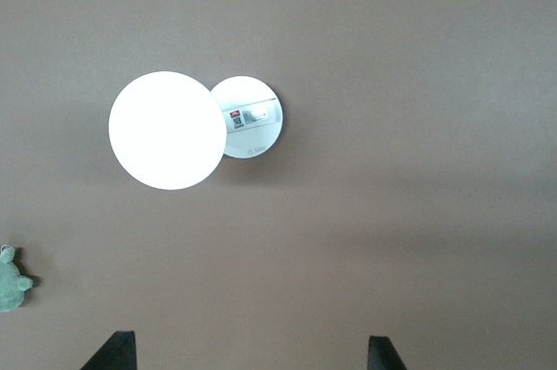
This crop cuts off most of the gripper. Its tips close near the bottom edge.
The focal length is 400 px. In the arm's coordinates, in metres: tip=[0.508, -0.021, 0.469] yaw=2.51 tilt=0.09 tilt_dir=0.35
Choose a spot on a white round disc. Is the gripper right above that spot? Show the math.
White round disc: pixel (166, 119)
Spot straight below the gripper: (285, 200)
Gap right in the image ≈ -0.110 m
Gap up in the image ≈ 0.117 m
Image right, in the arm's axes = (cos(yaw), sin(yaw)) = (cos(2.51), sin(2.51)) = (-0.807, 0.590)
Image up, in the arm's axes = (-sin(yaw), cos(yaw)) = (-0.590, -0.807)
Move = gap right × image right + gap up × image up = -0.110 × (-0.807, 0.590) + 0.117 × (-0.590, -0.807) = (0.020, -0.159) m
Target = tip + move = (0.508, -0.021) + (0.020, -0.159) = (0.528, -0.180) m
Length of the move = √(0.020² + (-0.159)²) = 0.160 m
Lined up (within 0.02 m)? 0.160 ≥ 0.02, so no
